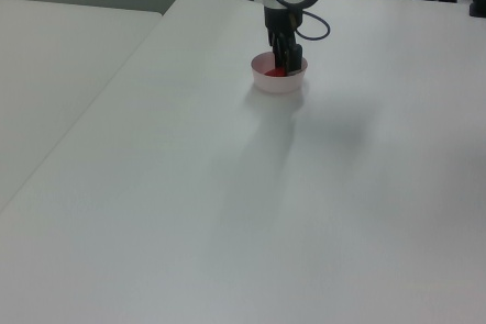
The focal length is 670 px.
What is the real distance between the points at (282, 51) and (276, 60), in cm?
8.3
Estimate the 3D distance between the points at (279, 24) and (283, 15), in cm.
2.0
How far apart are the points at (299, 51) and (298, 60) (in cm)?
2.5
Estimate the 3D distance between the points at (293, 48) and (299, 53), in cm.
1.8
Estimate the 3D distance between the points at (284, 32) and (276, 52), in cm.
11.0
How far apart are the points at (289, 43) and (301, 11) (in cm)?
6.5
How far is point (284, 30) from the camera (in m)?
1.31
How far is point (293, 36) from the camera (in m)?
1.32
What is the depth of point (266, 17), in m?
1.32
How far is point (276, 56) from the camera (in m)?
1.43
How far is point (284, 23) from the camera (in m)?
1.30
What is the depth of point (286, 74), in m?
1.38
